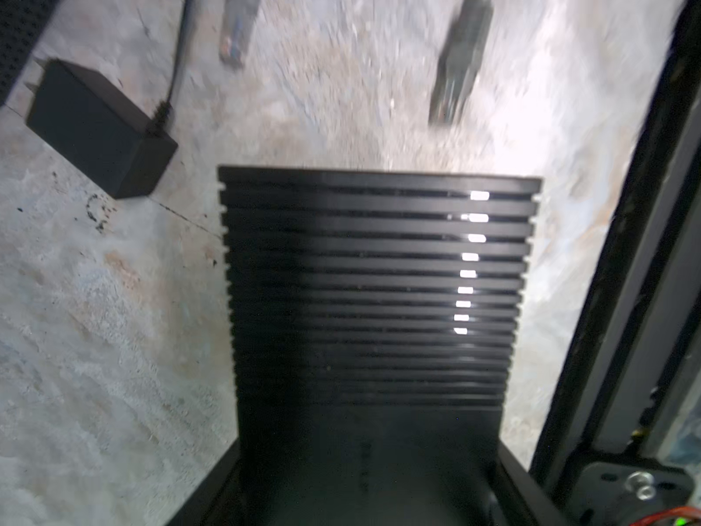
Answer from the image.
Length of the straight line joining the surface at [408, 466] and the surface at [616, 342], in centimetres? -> roughly 16.7 centimetres
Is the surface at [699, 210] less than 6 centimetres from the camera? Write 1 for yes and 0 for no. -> 0
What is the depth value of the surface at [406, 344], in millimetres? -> roughly 67 millimetres
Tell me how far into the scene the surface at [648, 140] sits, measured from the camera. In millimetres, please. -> roughly 138 millimetres
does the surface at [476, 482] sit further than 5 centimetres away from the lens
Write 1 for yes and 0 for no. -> 1
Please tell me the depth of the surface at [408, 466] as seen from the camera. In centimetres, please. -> roughly 7.3 centimetres
